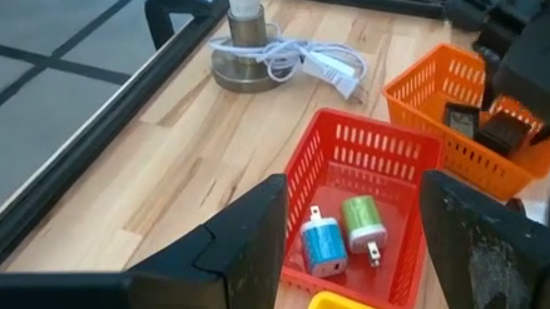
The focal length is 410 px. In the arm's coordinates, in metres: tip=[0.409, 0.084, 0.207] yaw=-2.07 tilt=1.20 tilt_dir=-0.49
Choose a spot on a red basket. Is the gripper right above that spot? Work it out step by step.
Red basket: at (361, 155)
Where the gripper would land: below the image
Gap right in the image ≈ 0.022 m
Gap up in the image ≈ 0.187 m
Image right, in the arm's axes = (cos(yaw), sin(yaw)) = (cos(-2.07), sin(-2.07)) = (-0.479, -0.878)
Image up, in the arm's axes = (-sin(yaw), cos(yaw)) = (0.878, -0.479)
Move = gap right × image right + gap up × image up = 0.022 × (-0.479, -0.878) + 0.187 × (0.878, -0.479) = (0.154, -0.109) m
Target = tip + move = (0.409, 0.084) + (0.154, -0.109) = (0.563, -0.025) m
Distance to move = √(0.154² + (-0.109)²) = 0.189 m
Lined up (within 0.02 m)? 0.189 ≥ 0.02, so no
